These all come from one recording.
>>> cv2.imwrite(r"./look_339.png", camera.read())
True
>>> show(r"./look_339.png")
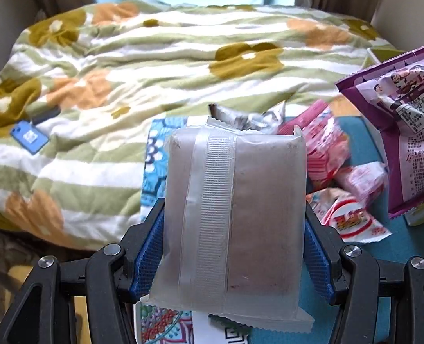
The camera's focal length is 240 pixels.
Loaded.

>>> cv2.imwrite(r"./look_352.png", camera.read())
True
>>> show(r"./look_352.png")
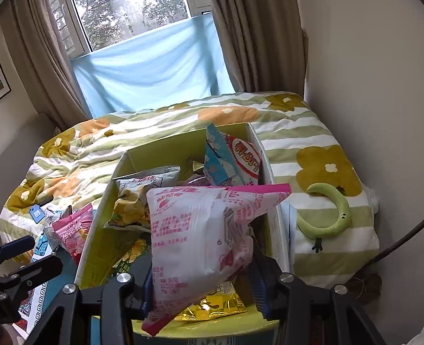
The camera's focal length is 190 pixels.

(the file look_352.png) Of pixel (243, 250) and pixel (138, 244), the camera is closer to pixel (243, 250).
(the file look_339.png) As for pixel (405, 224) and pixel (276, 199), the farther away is pixel (405, 224).
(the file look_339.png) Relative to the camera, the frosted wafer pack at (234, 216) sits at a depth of 10 centimetres.
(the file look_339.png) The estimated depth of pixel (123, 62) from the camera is 87 centimetres.
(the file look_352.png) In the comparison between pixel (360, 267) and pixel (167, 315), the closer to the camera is pixel (167, 315).
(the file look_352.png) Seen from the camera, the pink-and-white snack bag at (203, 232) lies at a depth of 8 centimetres.
